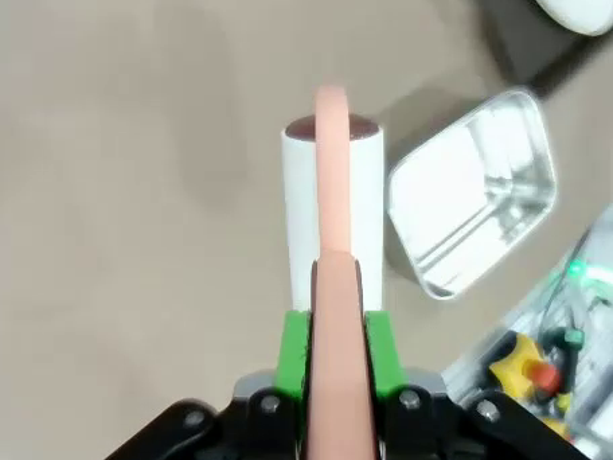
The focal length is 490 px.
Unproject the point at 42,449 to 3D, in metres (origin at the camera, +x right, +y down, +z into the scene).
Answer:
(-0.204, 0.169, 0.311)

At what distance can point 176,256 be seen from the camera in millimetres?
340

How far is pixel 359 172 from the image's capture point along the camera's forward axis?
0.598ft

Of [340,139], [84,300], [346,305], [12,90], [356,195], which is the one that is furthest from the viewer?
[84,300]

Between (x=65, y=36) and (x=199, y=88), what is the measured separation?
103 mm

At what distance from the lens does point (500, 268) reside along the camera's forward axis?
49.0 cm

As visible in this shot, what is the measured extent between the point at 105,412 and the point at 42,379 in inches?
2.13

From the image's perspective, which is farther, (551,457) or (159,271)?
(159,271)

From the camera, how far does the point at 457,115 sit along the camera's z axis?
43.2cm

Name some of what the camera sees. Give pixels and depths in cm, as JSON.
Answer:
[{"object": "salmon-handled white lint roller", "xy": [330, 205], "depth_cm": 16.5}]

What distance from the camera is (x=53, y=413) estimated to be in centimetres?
31.3

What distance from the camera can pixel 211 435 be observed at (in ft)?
0.331

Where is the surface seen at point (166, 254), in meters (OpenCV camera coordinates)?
(-0.100, 0.018, 0.337)

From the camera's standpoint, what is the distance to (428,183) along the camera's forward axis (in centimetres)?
42.8

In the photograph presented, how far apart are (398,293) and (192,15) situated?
29.0 centimetres

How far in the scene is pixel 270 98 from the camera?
353 millimetres

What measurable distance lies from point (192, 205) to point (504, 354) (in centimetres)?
61.2
